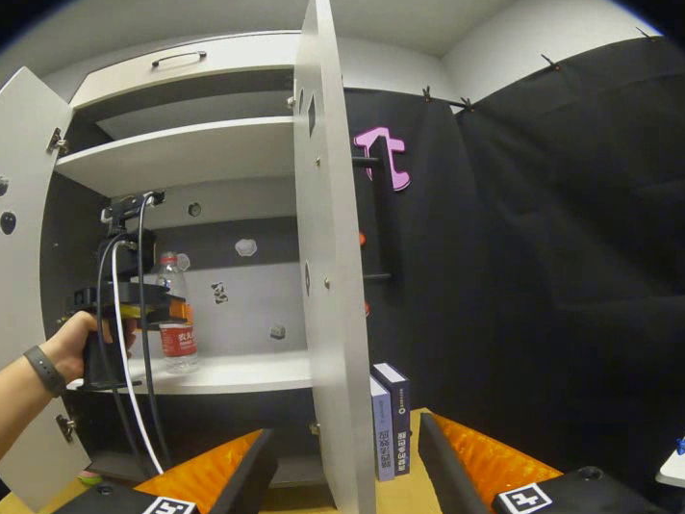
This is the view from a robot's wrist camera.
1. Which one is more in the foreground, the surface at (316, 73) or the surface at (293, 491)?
surface at (316, 73)
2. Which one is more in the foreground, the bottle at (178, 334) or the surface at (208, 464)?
surface at (208, 464)
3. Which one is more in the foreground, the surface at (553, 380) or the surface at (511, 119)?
surface at (553, 380)
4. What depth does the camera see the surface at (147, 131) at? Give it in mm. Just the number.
576
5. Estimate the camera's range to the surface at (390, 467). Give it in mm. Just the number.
529
